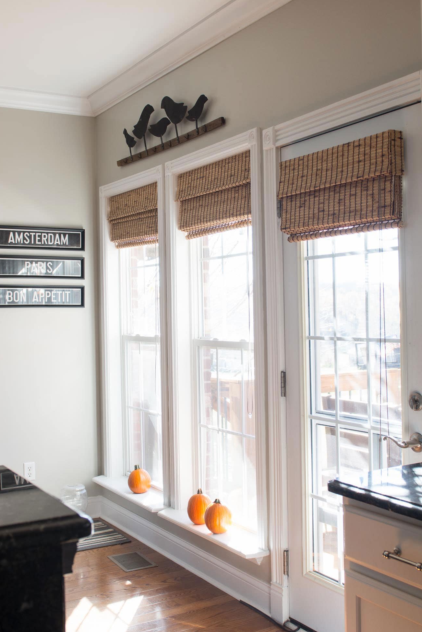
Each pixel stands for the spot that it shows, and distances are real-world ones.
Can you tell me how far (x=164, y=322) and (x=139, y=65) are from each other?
59.8 inches

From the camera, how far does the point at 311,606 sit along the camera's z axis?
8.16 feet

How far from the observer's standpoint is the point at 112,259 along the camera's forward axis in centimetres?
414

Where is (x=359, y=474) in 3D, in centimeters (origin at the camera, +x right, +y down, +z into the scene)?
(49, 52, 194)

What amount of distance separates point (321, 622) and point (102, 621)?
984mm

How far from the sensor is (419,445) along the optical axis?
2.00m

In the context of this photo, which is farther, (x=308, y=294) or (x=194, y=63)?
(x=194, y=63)

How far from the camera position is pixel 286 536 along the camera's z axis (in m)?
2.60

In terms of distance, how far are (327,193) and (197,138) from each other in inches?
42.9

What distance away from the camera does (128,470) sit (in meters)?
4.14

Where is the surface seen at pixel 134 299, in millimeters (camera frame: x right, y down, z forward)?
(-525, -113, 4039)

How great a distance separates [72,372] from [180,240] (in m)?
1.38

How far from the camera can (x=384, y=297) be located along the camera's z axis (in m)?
2.18

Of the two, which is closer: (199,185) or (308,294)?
(308,294)

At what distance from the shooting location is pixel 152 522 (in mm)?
3633

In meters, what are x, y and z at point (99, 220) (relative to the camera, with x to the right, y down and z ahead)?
(-0.80, -0.68, 4.20)

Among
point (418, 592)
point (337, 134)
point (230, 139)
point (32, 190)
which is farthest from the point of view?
point (32, 190)

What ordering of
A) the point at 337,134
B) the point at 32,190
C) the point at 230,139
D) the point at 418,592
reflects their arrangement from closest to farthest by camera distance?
the point at 418,592 → the point at 337,134 → the point at 230,139 → the point at 32,190

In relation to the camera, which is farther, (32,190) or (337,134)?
(32,190)

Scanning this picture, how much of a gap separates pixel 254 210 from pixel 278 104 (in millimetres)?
474

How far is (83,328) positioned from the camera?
4176 mm

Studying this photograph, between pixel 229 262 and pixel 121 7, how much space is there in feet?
4.35

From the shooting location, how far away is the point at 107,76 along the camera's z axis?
3.71 m
